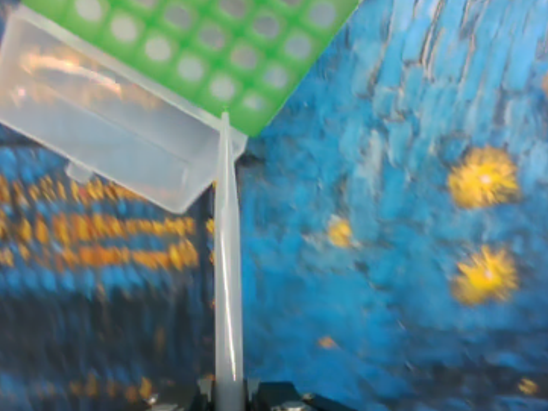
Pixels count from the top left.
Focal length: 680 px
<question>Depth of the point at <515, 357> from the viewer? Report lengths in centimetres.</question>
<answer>About 60.1 centimetres.</answer>
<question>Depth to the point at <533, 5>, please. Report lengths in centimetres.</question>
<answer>About 41.6 centimetres.</answer>
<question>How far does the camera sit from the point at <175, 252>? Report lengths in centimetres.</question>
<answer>About 54.8 centimetres.</answer>
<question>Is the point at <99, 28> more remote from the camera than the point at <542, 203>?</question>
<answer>No.</answer>
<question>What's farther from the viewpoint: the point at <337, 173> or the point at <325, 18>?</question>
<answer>The point at <337, 173>.</answer>
